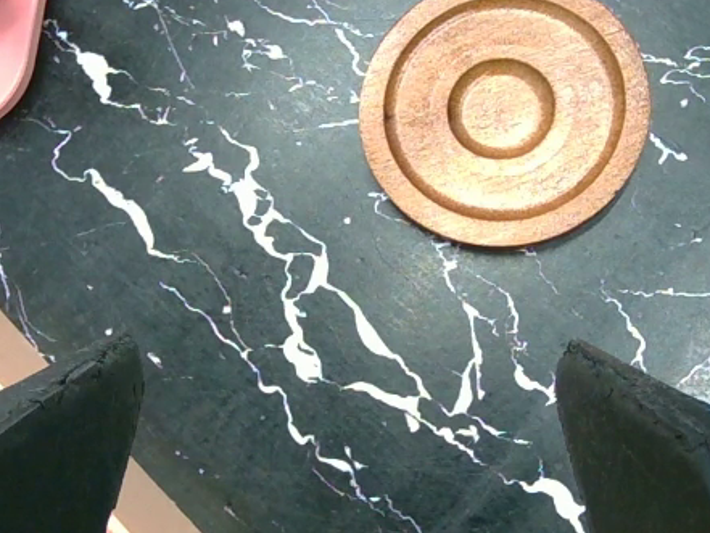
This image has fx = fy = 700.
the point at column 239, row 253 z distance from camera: 28.8 centimetres
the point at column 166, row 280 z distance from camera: 29.3 centimetres
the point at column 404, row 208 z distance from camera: 26.8 centimetres
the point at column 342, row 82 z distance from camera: 29.0 centimetres
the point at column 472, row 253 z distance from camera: 26.9 centimetres
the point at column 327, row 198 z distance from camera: 28.4 centimetres
